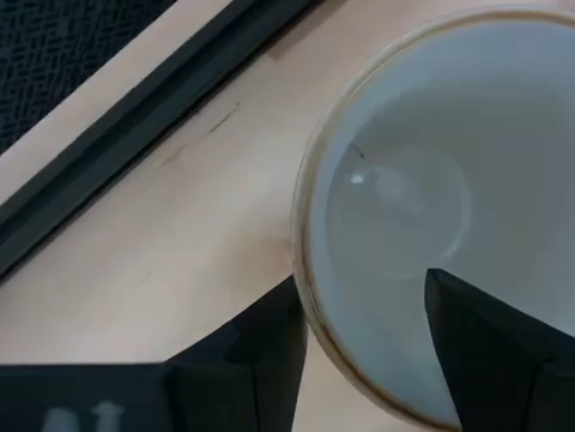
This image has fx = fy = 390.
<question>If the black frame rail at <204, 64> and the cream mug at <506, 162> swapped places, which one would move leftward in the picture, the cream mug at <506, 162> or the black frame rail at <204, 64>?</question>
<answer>the cream mug</answer>
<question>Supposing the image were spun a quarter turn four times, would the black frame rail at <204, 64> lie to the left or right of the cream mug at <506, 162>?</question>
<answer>left</answer>
